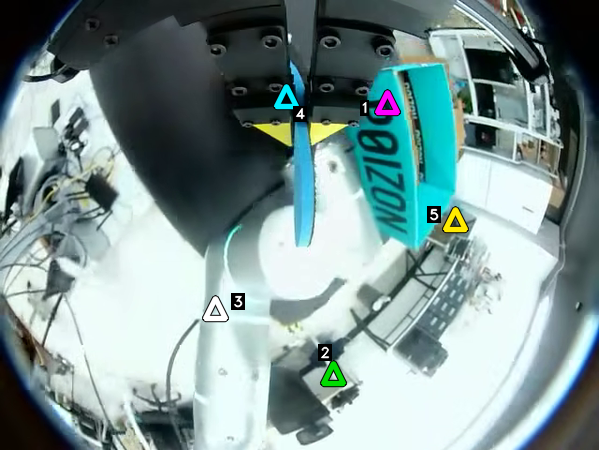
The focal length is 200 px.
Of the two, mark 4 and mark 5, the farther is mark 5.
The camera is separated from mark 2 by 1.596 metres.
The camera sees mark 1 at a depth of 0.261 metres.
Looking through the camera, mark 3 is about 0.190 metres away.
